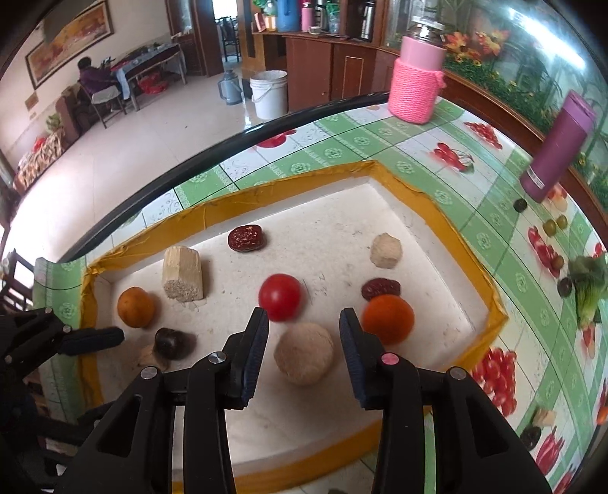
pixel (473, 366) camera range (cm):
10.1
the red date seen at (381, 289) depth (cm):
15.8
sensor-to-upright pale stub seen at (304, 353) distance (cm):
12.4
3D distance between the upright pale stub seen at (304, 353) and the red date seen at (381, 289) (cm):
7.2
